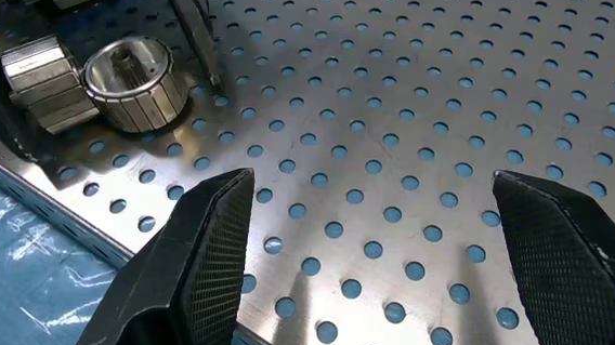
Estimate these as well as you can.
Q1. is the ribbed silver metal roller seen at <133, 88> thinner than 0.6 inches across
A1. No.

